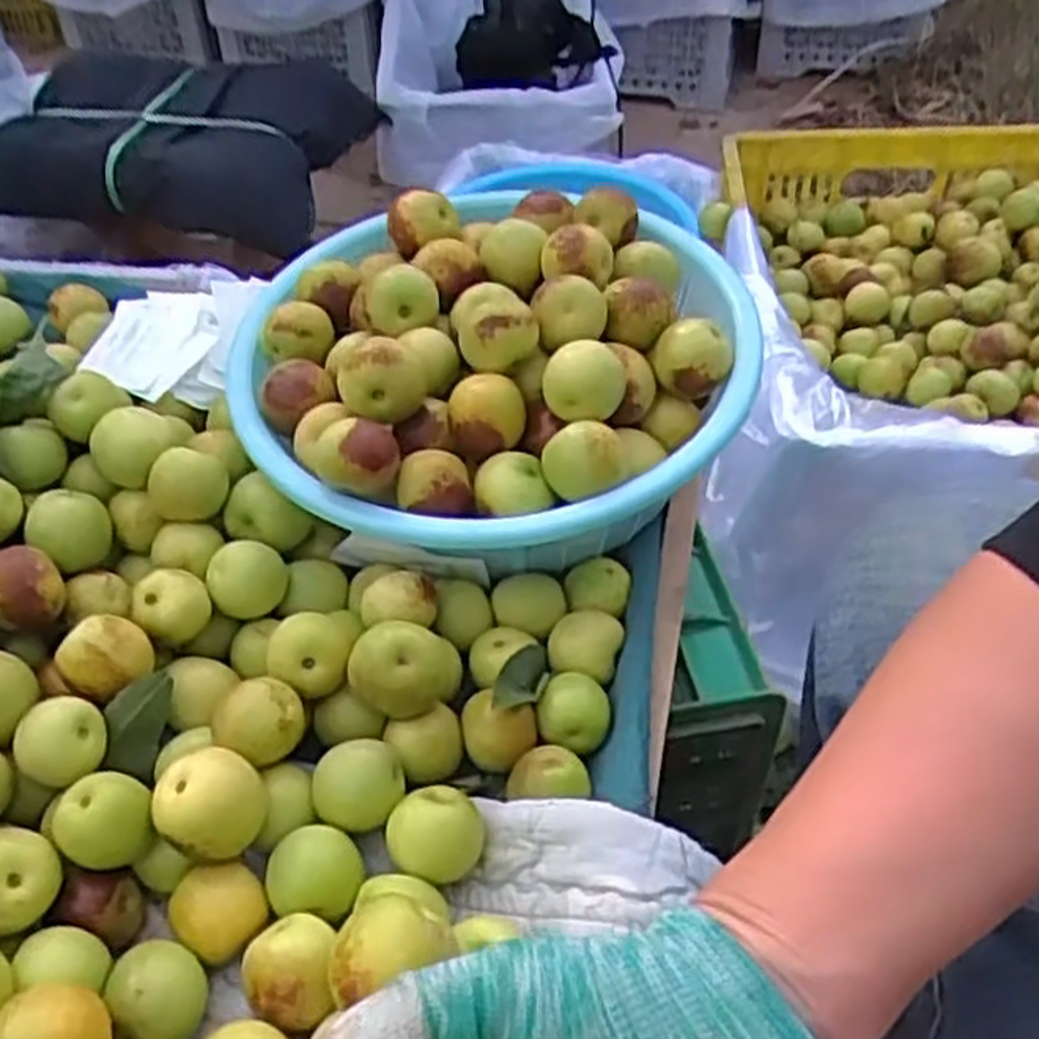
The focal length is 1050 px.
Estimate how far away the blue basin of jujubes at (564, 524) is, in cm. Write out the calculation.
Opposite edges: (225, 387), (759, 387)
Real span ≈ 28.1 cm
Apparent span = 759 - 225 = 534 px
Depth = focal length · real span / apparent span = 1050 · 28.1 / 534 = 55.3 cm
